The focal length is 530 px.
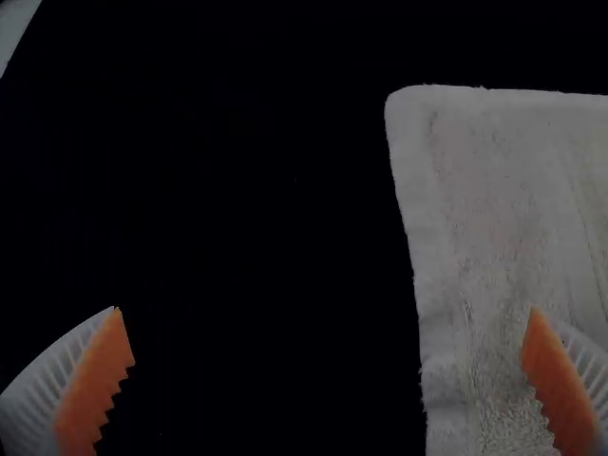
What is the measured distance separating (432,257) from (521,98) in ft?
0.340

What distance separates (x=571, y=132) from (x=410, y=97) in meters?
0.084

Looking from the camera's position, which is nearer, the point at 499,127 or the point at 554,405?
the point at 554,405

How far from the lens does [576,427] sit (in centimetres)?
9.0

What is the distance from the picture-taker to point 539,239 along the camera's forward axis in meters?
0.205

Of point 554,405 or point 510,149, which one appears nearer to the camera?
point 554,405

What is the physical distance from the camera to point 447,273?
0.204 m

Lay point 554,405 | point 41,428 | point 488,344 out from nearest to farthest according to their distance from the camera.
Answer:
1. point 41,428
2. point 554,405
3. point 488,344

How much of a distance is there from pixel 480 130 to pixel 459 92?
2.6 centimetres

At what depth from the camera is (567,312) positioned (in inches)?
7.40

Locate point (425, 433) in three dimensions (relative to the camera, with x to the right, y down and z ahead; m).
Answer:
(0.034, 0.071, 0.175)

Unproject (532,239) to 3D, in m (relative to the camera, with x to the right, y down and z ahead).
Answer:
(0.084, 0.001, 0.206)

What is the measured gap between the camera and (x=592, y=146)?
224mm

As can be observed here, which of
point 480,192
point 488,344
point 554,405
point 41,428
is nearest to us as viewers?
point 41,428

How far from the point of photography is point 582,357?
0.332 feet

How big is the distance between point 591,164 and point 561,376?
0.503ft

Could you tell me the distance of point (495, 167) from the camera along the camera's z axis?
0.224m

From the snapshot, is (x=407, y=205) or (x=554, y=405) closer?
(x=554, y=405)

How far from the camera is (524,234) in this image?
20.7cm

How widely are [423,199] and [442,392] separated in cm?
8.4

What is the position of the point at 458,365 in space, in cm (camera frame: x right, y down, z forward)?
(4.7, 4.7, 18.4)

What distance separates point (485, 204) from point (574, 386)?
0.130 metres

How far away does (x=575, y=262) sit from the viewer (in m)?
0.198
